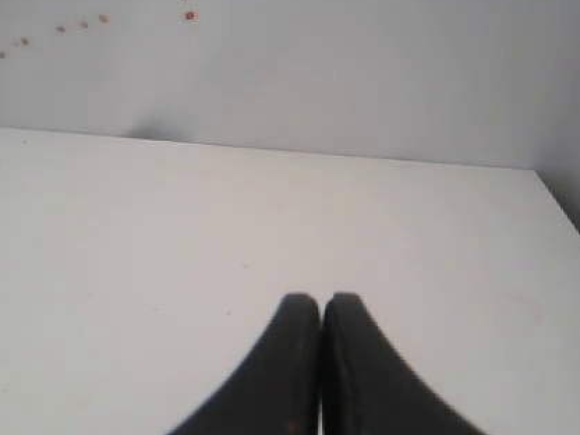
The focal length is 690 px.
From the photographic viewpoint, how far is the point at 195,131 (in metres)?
0.719

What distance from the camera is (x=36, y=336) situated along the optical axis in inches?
17.16

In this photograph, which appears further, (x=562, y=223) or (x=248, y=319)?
(x=562, y=223)

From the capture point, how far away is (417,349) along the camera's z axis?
1.468 feet

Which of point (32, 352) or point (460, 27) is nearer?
point (32, 352)

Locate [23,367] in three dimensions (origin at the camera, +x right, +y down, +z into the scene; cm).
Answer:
(-15.5, 8.7, 41.1)

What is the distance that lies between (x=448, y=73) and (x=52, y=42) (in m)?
0.390

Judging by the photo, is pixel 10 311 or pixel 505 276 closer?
pixel 10 311

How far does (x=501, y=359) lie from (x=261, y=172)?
0.314 metres

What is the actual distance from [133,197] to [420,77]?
30.0cm

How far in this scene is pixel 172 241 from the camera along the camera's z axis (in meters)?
0.548

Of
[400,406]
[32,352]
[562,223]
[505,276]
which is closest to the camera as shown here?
[400,406]

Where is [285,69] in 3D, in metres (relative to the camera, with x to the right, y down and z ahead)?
(-0.005, -0.148, 0.677)

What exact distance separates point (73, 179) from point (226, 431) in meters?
0.592

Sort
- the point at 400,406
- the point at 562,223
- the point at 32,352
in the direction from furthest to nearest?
the point at 562,223 → the point at 32,352 → the point at 400,406

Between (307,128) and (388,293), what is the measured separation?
0.259 meters

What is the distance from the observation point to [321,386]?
105 millimetres

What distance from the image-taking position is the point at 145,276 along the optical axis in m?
0.503

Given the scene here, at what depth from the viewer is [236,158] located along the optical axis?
0.702 m

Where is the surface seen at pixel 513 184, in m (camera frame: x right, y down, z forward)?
(0.226, -0.033, 0.687)

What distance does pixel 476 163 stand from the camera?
2.354 ft

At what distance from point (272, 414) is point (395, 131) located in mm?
646

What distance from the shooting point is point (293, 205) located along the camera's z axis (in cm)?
61.8
